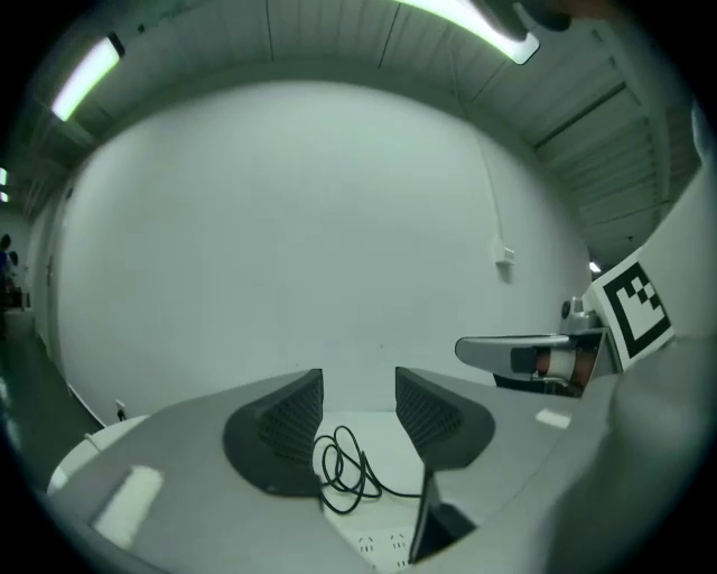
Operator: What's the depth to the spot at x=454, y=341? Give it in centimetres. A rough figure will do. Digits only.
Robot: 52
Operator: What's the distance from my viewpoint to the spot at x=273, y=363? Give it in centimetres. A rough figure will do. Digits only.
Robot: 43
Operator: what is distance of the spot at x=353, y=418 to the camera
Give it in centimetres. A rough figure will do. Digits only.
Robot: 42
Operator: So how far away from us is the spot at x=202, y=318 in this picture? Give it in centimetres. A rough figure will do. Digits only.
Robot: 41
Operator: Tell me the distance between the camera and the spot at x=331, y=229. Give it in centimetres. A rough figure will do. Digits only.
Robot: 49
